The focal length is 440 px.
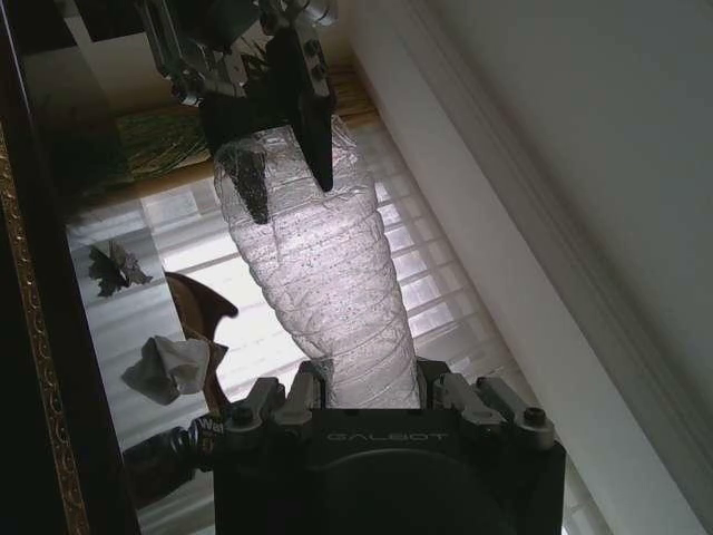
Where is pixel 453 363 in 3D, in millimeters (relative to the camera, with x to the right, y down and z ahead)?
(613, 564, 2625)

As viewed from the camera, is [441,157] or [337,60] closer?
[441,157]

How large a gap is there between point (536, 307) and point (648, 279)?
1.652 feet

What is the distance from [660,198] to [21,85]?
1.872m

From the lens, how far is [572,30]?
1676 mm

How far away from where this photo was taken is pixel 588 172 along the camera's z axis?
1.853 m

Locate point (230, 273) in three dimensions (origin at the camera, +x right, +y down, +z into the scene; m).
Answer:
(-0.757, 0.019, 2.691)

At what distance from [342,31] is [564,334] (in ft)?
8.011

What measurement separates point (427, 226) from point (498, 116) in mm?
948

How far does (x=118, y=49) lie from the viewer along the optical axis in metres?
2.480

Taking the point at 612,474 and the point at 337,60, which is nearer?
the point at 612,474

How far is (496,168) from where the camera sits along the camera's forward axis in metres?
2.124

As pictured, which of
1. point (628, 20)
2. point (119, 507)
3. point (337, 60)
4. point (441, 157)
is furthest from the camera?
point (337, 60)

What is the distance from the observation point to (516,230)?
2039 mm

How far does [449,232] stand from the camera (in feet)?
8.992

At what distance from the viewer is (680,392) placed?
1.787m

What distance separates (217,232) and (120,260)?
240.4cm

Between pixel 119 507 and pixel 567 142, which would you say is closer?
pixel 119 507

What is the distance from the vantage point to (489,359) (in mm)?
2716

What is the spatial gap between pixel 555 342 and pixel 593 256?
0.444 meters

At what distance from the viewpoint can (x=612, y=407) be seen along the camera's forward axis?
1.867 m

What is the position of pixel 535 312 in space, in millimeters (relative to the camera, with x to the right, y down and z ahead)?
(908, 209, 2153)

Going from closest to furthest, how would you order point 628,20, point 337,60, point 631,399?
1. point 628,20
2. point 631,399
3. point 337,60
